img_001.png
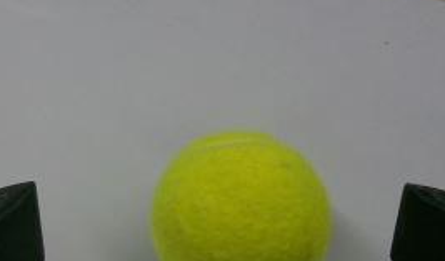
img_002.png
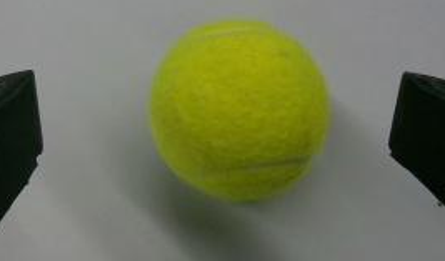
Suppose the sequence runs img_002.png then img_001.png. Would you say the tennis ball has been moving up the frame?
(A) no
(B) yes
A
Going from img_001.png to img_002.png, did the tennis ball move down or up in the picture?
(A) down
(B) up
B
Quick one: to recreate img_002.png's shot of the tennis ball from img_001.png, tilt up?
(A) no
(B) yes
A
